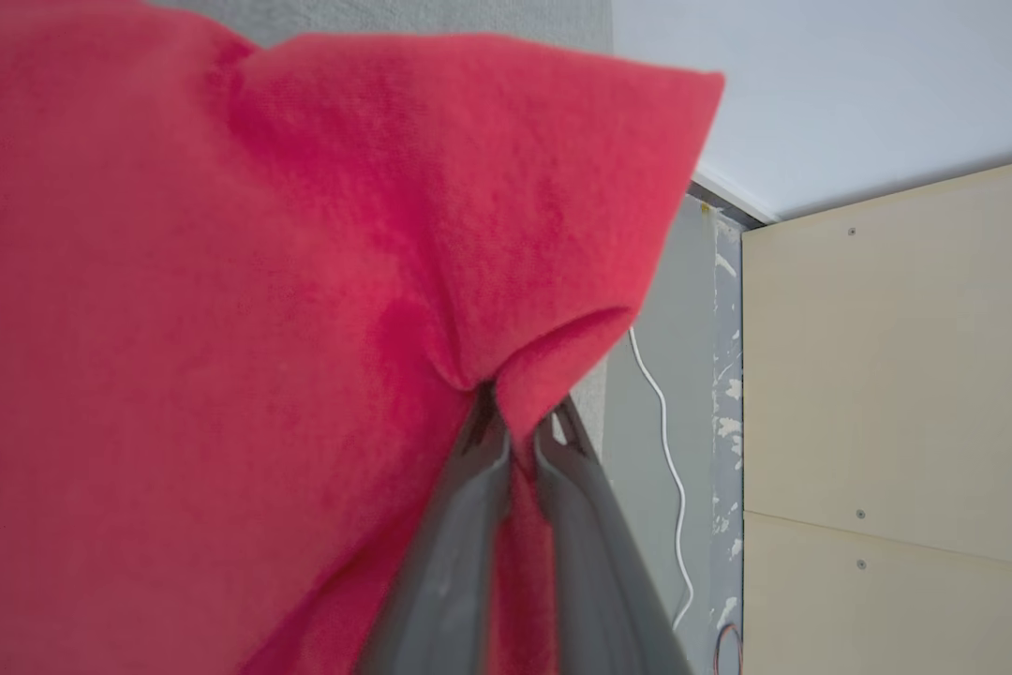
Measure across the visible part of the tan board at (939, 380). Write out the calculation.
Physical span ~ 58.6 cm
Opposite edges: (939, 184), (939, 547)
Apparent span = 547 - 184 = 363 px
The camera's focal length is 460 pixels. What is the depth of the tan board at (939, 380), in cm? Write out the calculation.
Distance from the camera = focal length * physical span / apparent span = 460 * 58.6 / 363 = 74.3 cm
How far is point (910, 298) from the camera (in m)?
0.748
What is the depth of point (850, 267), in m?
0.835
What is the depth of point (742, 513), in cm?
96.1
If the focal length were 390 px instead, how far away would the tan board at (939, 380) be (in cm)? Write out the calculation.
Distance from the camera = focal length * physical span / apparent span = 390 * 58.6 / 363 = 63.0 cm
